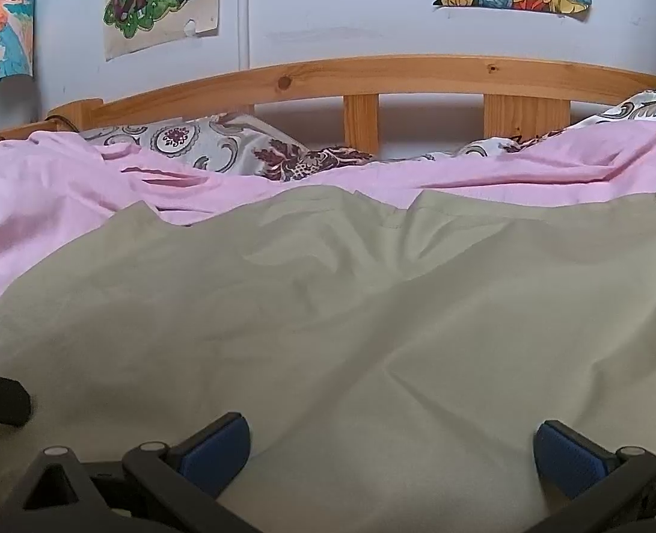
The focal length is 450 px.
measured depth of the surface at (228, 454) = 10.8 cm
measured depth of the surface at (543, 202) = 32.0 cm
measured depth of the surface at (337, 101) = 59.3 cm
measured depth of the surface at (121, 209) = 42.9 cm
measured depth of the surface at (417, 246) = 27.8 cm
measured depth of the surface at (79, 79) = 74.1 cm
